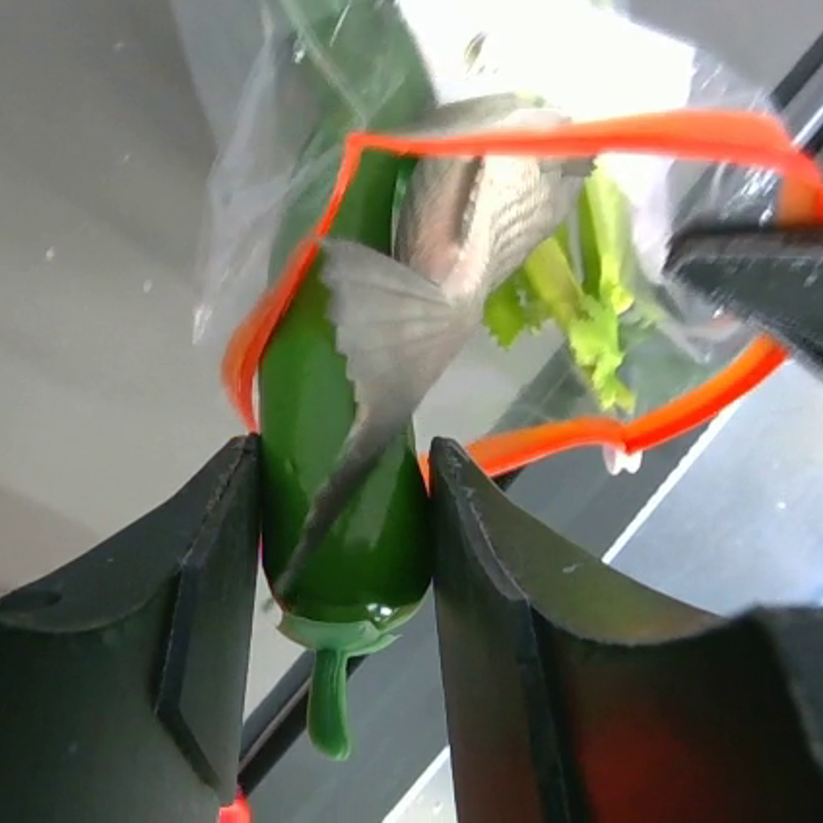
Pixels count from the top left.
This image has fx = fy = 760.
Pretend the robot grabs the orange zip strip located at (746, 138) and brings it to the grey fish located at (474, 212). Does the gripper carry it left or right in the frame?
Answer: Left
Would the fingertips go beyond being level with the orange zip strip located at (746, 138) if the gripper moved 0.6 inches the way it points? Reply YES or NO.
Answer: NO
